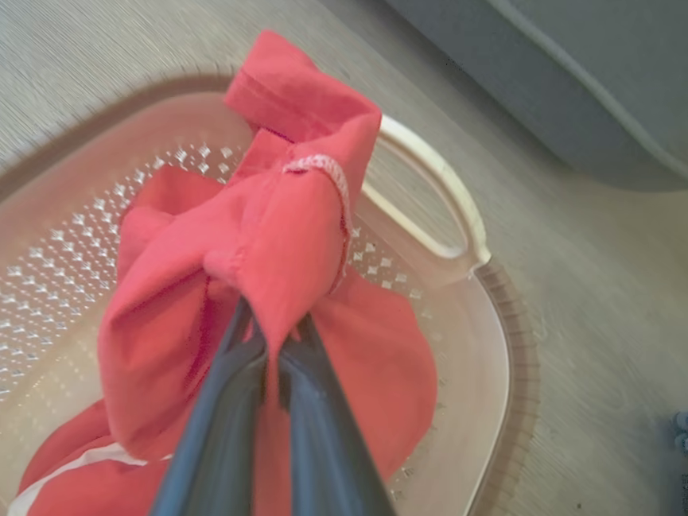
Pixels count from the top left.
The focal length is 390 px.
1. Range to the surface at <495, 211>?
Roughly 18.2 inches
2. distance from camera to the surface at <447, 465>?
Roughly 8.1 inches
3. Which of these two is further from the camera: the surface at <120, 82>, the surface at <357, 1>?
The surface at <357, 1>
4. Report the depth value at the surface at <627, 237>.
Roughly 21.0 inches
